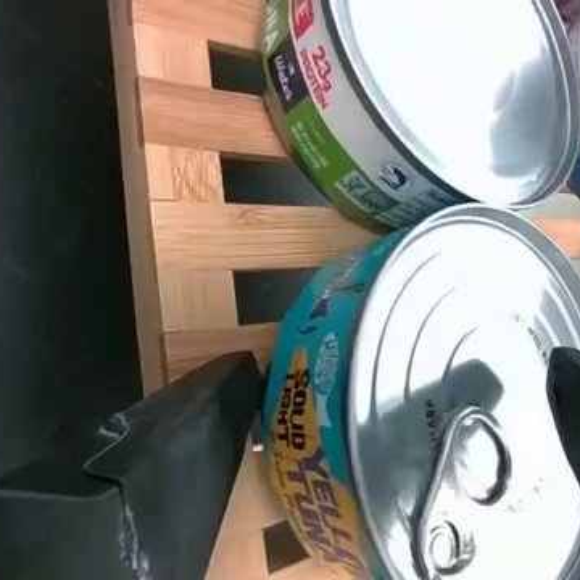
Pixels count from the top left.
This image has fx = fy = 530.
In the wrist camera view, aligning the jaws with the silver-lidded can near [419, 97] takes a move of 2 millimetres to the right and 55 millimetres up.
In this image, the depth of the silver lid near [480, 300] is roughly 109 millimetres.
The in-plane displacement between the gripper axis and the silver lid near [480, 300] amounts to 14 millimetres to the right and 15 millimetres up.
